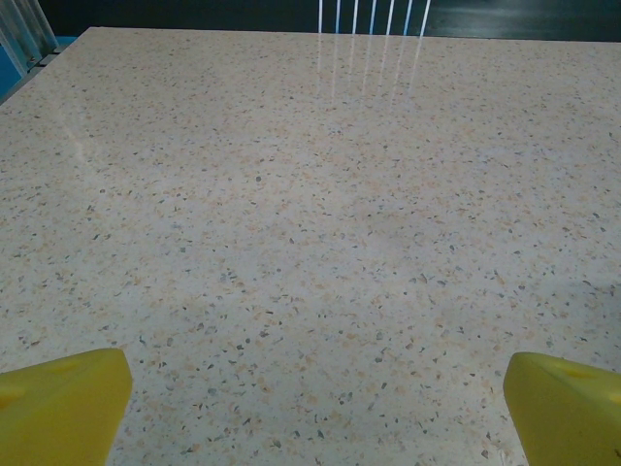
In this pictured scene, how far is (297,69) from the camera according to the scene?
35.4 centimetres

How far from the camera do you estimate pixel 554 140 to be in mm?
282

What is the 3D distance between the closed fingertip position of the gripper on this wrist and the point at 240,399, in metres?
0.079

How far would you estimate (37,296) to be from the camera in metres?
0.188

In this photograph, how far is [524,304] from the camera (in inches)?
7.39

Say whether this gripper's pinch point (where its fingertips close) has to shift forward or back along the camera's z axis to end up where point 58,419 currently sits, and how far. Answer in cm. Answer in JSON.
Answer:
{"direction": "back", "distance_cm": 2.3}

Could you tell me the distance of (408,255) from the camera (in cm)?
20.8

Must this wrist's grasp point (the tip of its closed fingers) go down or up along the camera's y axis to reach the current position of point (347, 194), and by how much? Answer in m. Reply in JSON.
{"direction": "up", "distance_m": 0.058}

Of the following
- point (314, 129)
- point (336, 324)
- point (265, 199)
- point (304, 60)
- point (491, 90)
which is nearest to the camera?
point (336, 324)

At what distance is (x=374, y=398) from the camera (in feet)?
0.516

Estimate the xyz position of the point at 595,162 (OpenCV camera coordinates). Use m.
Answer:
(0.202, -0.049, 0.265)

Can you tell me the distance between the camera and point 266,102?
0.313 metres

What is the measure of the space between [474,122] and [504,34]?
7.40 inches

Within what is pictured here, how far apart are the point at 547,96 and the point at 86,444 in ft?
1.277

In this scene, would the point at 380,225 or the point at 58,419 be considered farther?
the point at 380,225

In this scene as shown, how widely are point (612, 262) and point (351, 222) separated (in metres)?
0.145

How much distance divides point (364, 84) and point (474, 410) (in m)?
0.273

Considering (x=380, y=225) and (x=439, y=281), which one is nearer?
(x=439, y=281)

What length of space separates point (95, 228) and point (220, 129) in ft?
0.381

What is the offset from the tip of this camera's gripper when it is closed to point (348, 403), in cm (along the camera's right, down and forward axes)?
(1.5, 3.6, 6.3)

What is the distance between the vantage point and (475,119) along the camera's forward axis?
299mm

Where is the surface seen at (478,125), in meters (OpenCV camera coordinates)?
(0.131, -0.083, 0.293)

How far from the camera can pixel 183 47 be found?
0.384 meters

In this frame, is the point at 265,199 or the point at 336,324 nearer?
the point at 336,324

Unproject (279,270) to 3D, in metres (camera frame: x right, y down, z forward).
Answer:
(-0.016, 0.020, 0.200)

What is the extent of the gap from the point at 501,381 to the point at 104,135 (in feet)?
0.979

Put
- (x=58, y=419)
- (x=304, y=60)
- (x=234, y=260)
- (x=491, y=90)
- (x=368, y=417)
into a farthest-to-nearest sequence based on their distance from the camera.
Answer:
1. (x=304, y=60)
2. (x=491, y=90)
3. (x=234, y=260)
4. (x=368, y=417)
5. (x=58, y=419)
